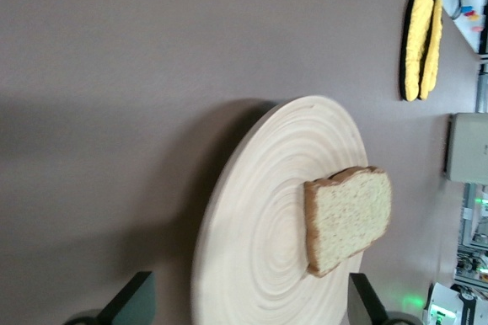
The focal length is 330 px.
How far should the hand move laterally to line up with the plate at (263, 312)?
Right 0.1 centimeters
in gripper frame, up/down to the plate at (263, 312)?
[A] down 9.6 centimeters [B] up 9.6 centimeters
A
tcp to the plate at (263, 312) along the approach axis, how far
[A] 15.3 centimeters [B] 7.4 centimeters [C] 31.7 centimeters [D] 65.4 centimeters
A
